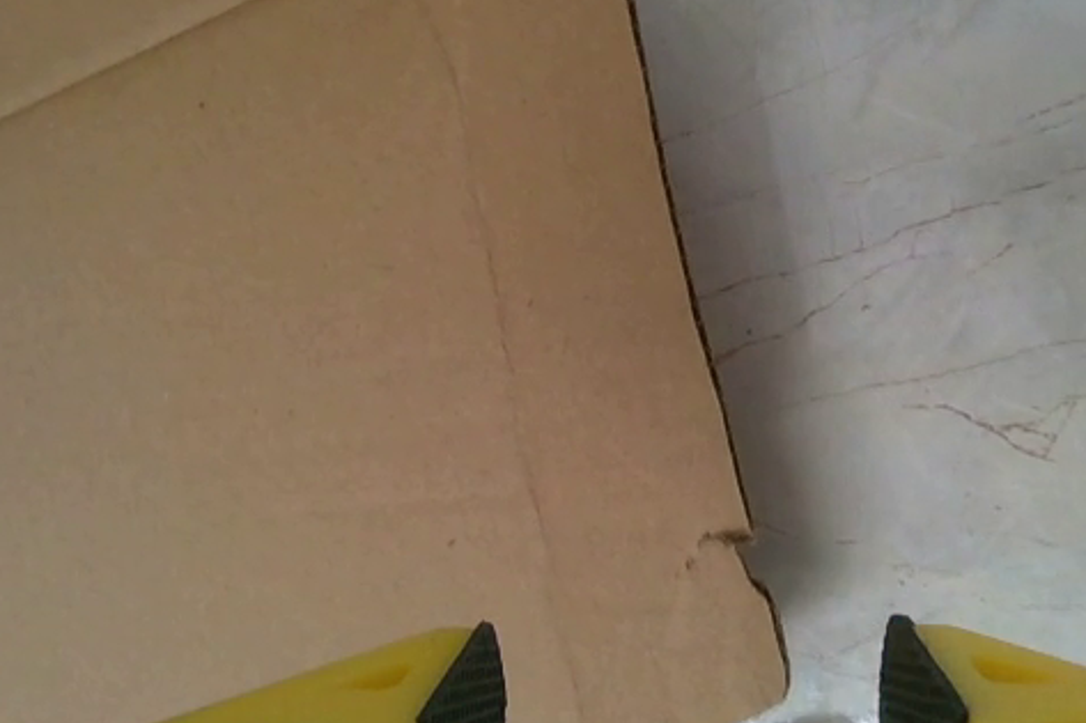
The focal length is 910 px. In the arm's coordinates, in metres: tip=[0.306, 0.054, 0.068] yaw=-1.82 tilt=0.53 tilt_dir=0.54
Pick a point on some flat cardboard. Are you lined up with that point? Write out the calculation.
Flat cardboard: at (299, 308)
Spot straight below the gripper: (829, 516)
Gap right in the image ≈ -0.111 m
Gap up in the image ≈ 0.033 m
Image right, in the arm's axes = (cos(yaw), sin(yaw)) = (cos(-1.82), sin(-1.82)) = (-0.247, -0.969)
Image up, in the arm's axes = (-sin(yaw), cos(yaw)) = (0.969, -0.247)
Move = gap right × image right + gap up × image up = -0.111 × (-0.247, -0.969) + 0.033 × (0.969, -0.247) = (0.059, 0.099) m
Target = tip + move = (0.306, 0.054) + (0.059, 0.099) = (0.365, 0.153) m
Distance to move = √(0.059² + 0.099²) = 0.115 m
Lined up (within 0.02 m)? 0.115 ≥ 0.02, so no
